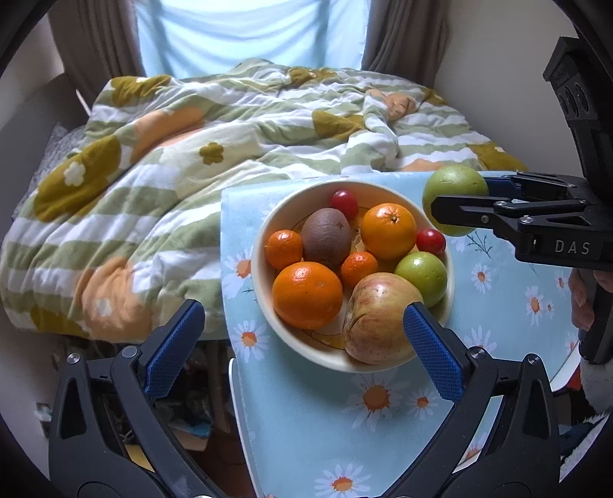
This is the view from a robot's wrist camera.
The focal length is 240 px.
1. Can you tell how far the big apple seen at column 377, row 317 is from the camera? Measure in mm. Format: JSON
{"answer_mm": 141}
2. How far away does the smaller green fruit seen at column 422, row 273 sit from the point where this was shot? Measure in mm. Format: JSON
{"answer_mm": 181}
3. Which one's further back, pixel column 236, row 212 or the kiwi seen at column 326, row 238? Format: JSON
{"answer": "pixel column 236, row 212"}
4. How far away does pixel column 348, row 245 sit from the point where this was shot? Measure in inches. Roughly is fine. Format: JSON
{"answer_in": 9}
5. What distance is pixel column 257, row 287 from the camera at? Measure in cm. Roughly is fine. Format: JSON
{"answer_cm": 19}
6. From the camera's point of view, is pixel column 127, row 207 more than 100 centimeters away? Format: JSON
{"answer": false}
